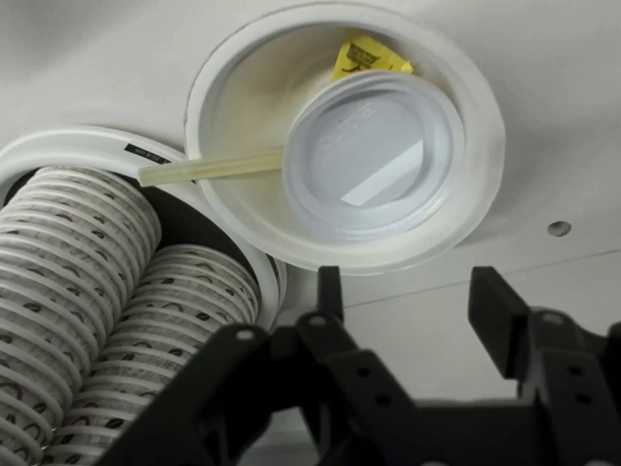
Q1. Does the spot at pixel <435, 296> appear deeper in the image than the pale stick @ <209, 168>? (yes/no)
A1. yes

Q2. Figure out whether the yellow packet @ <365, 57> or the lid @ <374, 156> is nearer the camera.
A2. That would be the yellow packet.

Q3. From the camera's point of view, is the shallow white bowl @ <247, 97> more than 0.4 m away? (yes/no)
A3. no

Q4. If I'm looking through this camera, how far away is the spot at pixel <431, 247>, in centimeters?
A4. The depth is 25.9 cm.

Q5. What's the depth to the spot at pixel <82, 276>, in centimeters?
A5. Its depth is about 26.1 cm.

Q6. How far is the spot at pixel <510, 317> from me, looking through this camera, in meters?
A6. Around 0.131 m.

